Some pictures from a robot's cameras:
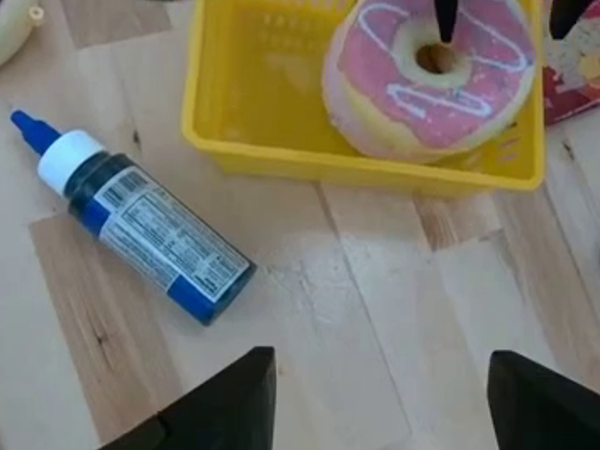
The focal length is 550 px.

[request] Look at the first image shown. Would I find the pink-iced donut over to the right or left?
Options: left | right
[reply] right
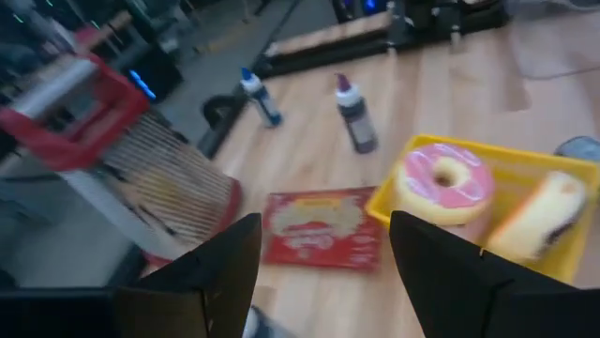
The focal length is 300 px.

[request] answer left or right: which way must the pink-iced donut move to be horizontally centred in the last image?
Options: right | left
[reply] left
